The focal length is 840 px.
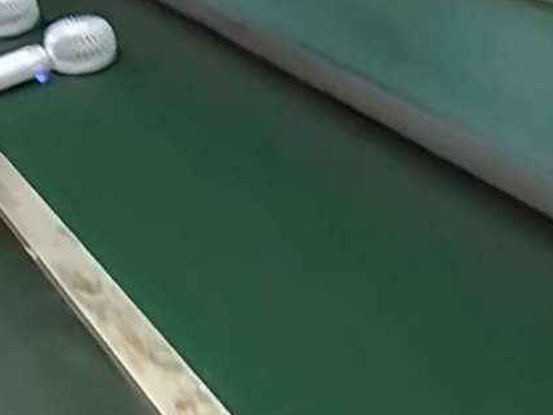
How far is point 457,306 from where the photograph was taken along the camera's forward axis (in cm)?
70.3

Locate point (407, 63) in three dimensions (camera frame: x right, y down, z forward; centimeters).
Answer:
(16.7, -19.0, 114.9)

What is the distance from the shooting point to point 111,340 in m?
0.63

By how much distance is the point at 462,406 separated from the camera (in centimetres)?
67.9

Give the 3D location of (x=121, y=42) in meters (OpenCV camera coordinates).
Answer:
(-0.189, -0.202, 1.008)

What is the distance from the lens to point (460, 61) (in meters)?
1.11

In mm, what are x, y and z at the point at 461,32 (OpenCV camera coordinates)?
(232, -227, 1135)

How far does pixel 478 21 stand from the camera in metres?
1.13

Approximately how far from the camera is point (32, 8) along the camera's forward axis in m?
1.08

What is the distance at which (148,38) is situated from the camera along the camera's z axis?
101.8 cm

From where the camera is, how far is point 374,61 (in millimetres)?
1180

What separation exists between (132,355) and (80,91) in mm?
454

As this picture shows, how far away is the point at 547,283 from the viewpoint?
2.231 feet
